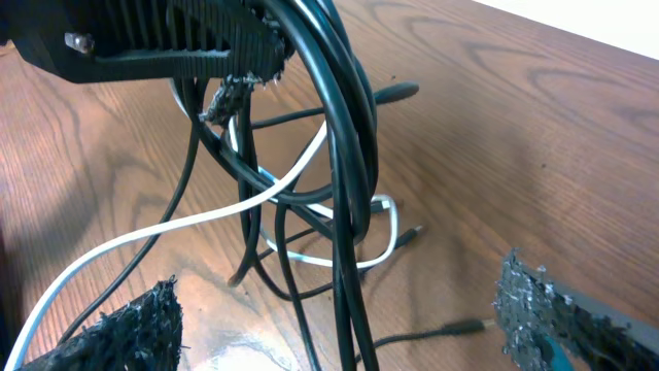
Q: Between point <547, 193> and the loose black plug near <452, 329>, what's closest to the camera?
A: loose black plug near <452, 329>
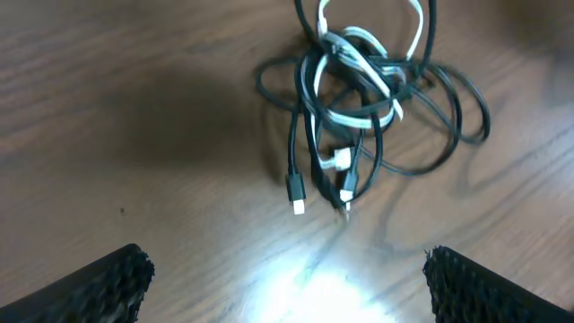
Q: Between the black plug near <296, 192> and the white plug near <336, 161>, what's closest to the camera?
A: black plug
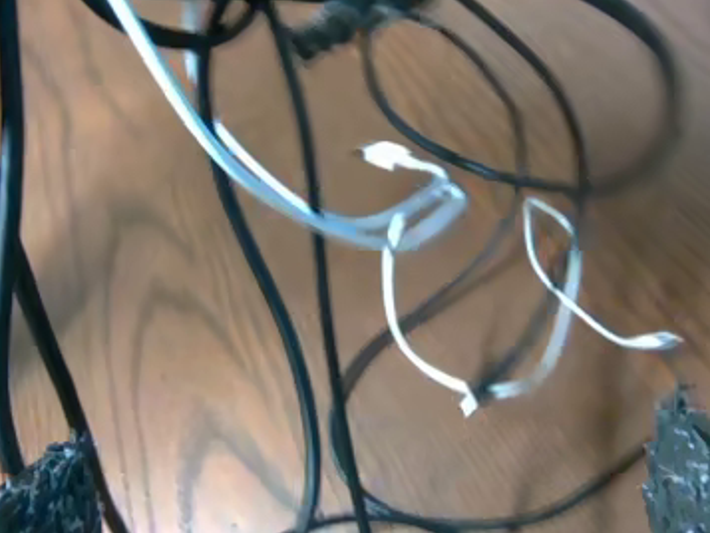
Q: Between point <577, 528> and point <176, 370>, what's closest to the camera?
A: point <577, 528>
